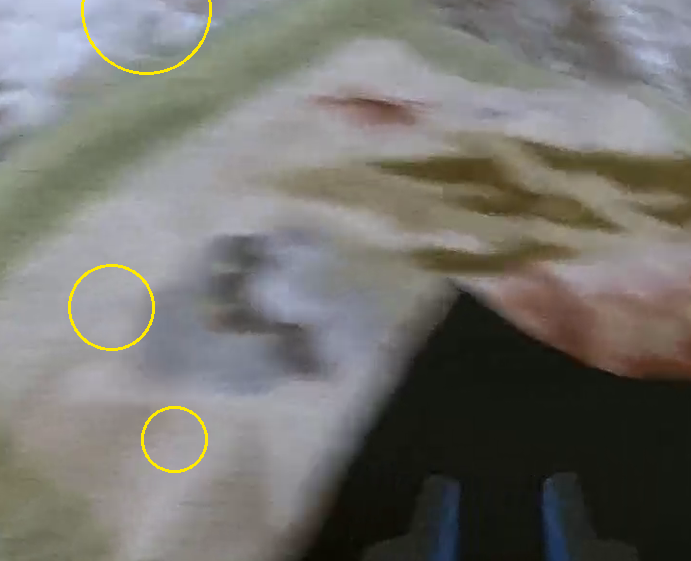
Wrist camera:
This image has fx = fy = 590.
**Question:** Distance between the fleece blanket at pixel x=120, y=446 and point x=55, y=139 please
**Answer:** 13 cm

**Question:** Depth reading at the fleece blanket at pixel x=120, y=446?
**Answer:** 17 cm

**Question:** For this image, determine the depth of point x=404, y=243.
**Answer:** 24 cm

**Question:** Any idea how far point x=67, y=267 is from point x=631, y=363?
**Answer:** 24 cm

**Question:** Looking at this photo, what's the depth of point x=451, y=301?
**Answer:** 22 cm

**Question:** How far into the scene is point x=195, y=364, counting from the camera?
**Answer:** 19 cm

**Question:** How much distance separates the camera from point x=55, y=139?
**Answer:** 23 cm

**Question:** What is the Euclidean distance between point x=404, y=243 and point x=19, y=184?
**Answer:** 16 cm

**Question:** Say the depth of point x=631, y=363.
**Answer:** 23 cm

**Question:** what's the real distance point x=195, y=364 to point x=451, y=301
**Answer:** 10 cm

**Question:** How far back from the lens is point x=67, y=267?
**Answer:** 22 cm

